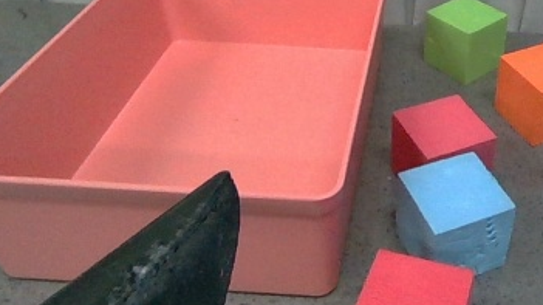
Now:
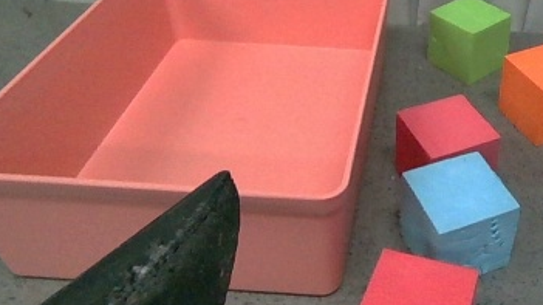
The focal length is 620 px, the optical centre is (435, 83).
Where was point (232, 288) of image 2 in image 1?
[230, 289]
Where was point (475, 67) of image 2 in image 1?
[471, 67]
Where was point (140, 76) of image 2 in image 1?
[135, 77]
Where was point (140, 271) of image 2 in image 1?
on the gripper
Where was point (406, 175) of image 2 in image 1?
[401, 176]
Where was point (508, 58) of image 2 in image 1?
[504, 58]
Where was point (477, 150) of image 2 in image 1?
[473, 151]
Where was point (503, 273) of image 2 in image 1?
[499, 273]
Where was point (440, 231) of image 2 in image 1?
[435, 231]
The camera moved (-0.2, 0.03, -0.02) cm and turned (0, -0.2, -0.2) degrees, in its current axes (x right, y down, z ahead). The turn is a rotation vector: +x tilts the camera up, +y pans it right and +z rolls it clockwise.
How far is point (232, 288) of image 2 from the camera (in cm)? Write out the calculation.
In image 1: (230, 289)
Lens distortion: small
Corrected for the turn = (230, 289) rotated by (0, 0.2, 0.2) degrees = (232, 288)
Disparity in x = 232 − 232 = 0 px, too small to triangulate
Depth by eye ≈ 40.1 cm
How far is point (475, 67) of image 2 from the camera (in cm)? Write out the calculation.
In image 1: (471, 67)
Lens distortion: small
Corrected for the turn = (471, 67) rotated by (0, 0.2, 0.2) degrees = (473, 67)
Disparity in x = 473 − 475 = -2 px, too small to triangulate
Depth by eye ≈ 62.3 cm
